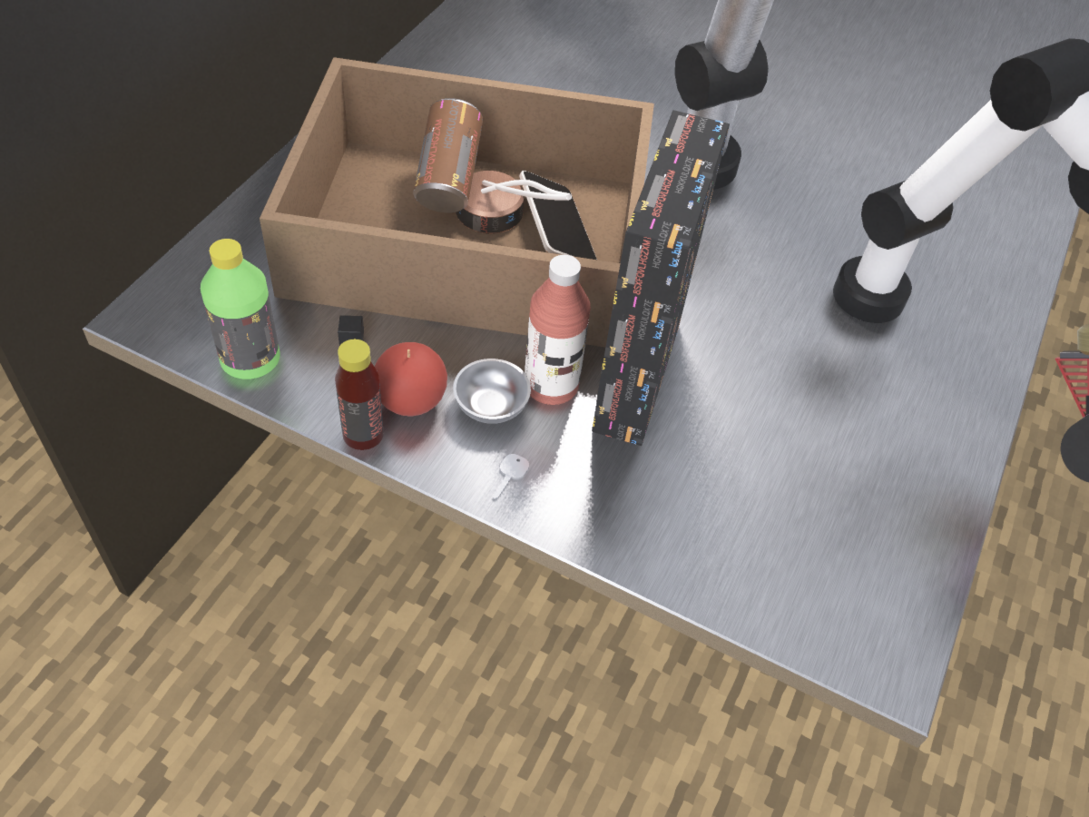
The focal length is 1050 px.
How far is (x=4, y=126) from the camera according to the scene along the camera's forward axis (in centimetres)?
115.6

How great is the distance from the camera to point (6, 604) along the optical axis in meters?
1.771

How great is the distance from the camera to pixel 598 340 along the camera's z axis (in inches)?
47.04

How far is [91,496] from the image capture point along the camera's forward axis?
62.17 inches

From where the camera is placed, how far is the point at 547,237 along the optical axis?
4.036 feet

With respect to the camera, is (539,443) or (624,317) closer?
(624,317)

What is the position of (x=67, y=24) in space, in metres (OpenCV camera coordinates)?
(-0.533, -0.429, 1.178)

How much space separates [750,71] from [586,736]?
3.427 feet

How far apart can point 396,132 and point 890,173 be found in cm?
66.6

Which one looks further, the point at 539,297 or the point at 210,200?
the point at 210,200

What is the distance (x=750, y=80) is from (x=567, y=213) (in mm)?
271

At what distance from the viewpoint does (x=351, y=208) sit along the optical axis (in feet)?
4.299

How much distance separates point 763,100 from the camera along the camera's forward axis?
1.514 m

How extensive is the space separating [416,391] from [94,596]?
101.4 centimetres

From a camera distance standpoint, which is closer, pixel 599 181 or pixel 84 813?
pixel 599 181

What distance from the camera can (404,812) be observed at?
5.272ft

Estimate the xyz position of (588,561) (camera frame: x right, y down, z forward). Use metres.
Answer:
(0.043, 0.149, 1.029)

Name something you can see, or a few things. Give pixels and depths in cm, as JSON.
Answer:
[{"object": "bottle", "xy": [240, 312], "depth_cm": 105.8}]
